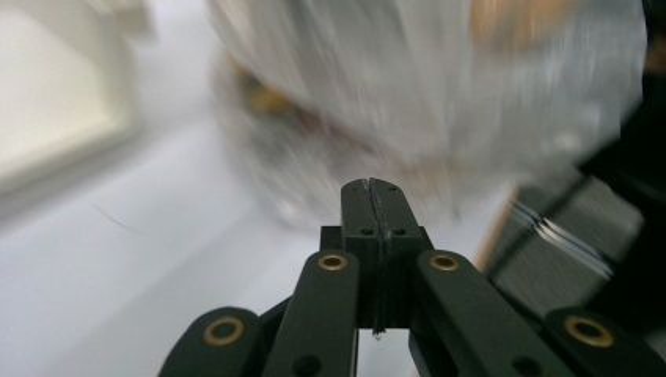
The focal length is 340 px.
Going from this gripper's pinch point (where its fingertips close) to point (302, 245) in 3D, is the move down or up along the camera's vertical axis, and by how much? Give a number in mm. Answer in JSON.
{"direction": "down", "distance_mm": 26}

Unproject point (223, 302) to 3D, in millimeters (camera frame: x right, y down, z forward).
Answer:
(-53, 56, 165)

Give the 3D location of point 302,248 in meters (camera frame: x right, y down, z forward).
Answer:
(-0.017, 0.035, 0.192)

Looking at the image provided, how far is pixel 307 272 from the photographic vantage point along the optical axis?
2.76 inches

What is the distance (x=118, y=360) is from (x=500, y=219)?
235 mm

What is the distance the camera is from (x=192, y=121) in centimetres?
23.9

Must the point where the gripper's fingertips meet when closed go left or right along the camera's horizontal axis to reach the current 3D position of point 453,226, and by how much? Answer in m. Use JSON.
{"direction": "right", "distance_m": 0.069}

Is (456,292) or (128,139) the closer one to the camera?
(456,292)

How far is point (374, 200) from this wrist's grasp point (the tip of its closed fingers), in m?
0.005

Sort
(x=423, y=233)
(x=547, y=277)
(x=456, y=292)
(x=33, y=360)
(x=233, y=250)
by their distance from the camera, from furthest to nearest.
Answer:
(x=547, y=277) > (x=233, y=250) > (x=33, y=360) > (x=423, y=233) > (x=456, y=292)

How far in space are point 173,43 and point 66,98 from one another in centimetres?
10.5

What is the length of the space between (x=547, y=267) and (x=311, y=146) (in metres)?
1.066

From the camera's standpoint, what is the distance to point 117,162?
202 mm

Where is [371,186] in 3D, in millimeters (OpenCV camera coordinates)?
(14, -1, 126)

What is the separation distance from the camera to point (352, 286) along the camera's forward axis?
6.5 cm

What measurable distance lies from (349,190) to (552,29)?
0.131m

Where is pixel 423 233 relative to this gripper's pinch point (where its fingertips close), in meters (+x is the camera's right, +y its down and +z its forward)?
(0.013, 0.005, -0.022)

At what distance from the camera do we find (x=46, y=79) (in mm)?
231

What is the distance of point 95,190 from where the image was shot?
18.7 cm

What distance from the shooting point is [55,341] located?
13.9 centimetres

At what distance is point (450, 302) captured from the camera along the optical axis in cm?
6.0

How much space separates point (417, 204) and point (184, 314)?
14.8cm

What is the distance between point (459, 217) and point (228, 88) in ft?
0.591

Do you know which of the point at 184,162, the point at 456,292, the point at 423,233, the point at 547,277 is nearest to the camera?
the point at 456,292

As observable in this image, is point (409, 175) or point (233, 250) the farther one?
point (409, 175)

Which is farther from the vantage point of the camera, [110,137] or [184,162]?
[184,162]

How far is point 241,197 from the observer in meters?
0.206
